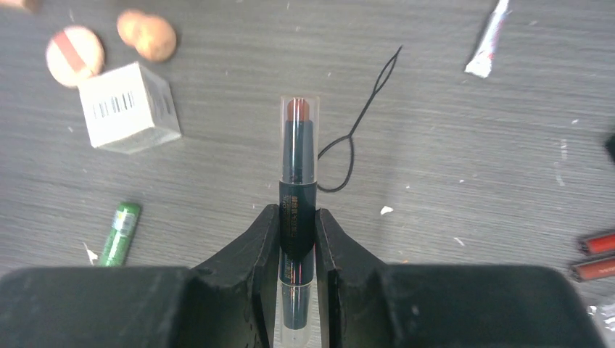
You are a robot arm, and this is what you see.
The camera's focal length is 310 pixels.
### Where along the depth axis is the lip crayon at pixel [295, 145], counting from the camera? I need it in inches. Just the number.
5.0

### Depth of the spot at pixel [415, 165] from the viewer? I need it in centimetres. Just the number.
26.9

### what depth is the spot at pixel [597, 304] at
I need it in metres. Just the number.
0.243

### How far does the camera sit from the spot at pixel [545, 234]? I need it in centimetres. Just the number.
25.3

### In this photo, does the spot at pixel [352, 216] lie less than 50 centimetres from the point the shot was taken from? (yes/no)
yes

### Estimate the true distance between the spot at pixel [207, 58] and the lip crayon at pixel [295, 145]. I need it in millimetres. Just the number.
218

